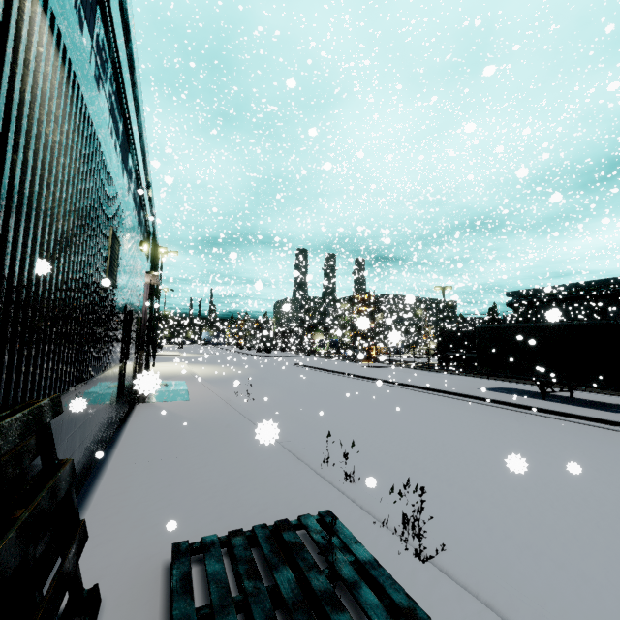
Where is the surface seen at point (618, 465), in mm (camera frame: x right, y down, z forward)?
(7340, 3699, 7375)

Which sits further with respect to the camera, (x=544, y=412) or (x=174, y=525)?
(x=544, y=412)

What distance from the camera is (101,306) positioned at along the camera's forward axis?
532cm

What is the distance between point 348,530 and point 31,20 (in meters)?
5.63

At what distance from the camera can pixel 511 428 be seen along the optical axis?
10422 millimetres

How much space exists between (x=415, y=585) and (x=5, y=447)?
12.3ft

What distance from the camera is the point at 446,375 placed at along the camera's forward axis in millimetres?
27078

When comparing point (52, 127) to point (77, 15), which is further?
point (77, 15)

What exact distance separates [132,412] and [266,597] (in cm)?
913

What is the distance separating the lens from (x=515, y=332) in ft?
52.9

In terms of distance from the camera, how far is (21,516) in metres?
1.92

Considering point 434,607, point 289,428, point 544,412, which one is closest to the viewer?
point 434,607

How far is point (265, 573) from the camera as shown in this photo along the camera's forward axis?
10.7ft

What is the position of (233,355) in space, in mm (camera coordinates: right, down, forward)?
(-13002, 7702, 53000)

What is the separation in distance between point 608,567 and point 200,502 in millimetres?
5461

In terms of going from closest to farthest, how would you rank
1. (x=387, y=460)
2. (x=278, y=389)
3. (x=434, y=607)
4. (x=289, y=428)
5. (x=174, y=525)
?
(x=174, y=525)
(x=434, y=607)
(x=387, y=460)
(x=289, y=428)
(x=278, y=389)

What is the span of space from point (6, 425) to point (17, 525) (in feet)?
1.91

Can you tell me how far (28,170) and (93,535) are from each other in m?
4.11

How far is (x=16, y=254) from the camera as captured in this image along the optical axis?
2.36 metres

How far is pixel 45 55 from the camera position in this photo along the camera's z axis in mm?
2580

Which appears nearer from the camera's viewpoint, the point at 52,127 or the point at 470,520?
the point at 52,127

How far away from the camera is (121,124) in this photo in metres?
6.68

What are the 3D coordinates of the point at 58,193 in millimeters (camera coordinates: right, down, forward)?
(-2503, -1162, 3086)
